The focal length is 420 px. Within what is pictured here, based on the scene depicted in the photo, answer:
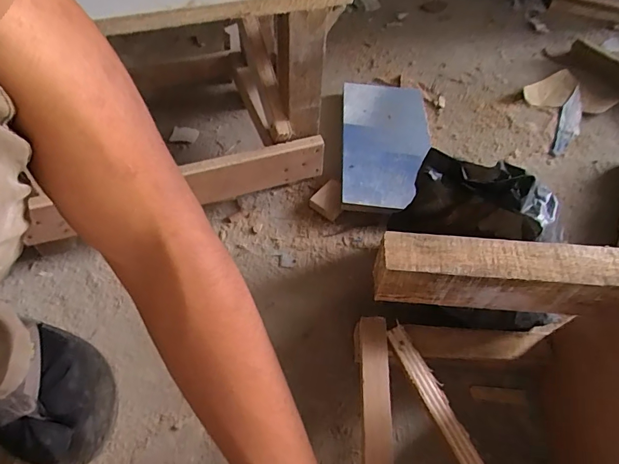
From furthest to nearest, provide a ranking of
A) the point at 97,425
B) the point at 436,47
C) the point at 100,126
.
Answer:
the point at 436,47 > the point at 97,425 > the point at 100,126

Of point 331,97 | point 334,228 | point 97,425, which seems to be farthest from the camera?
point 331,97

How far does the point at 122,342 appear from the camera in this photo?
0.475m

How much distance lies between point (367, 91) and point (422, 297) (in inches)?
19.22

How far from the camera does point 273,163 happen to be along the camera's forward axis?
51.5 centimetres

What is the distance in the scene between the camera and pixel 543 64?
2.649 ft

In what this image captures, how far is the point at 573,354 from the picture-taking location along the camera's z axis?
40.9 cm

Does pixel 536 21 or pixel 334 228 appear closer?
pixel 334 228

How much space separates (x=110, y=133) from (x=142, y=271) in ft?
0.274

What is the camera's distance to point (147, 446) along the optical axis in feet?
1.364

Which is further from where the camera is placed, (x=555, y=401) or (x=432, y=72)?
(x=432, y=72)

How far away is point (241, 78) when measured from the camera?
24.64 inches

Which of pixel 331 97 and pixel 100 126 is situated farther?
pixel 331 97

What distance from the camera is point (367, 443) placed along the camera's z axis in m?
0.360

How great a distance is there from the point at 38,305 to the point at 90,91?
415mm

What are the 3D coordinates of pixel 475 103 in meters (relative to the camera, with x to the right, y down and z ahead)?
(0.291, -0.227, 0.732)

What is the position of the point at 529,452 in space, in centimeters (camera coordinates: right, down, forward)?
(22.4, 22.5, 42.4)

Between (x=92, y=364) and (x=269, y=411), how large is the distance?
0.261 m

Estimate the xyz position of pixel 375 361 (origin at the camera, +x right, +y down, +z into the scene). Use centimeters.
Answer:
(6.3, 12.4, 40.0)

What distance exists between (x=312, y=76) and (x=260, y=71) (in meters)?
0.079

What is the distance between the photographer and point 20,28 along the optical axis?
0.499ft

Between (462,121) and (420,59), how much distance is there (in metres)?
0.182

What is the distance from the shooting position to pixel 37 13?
0.160m
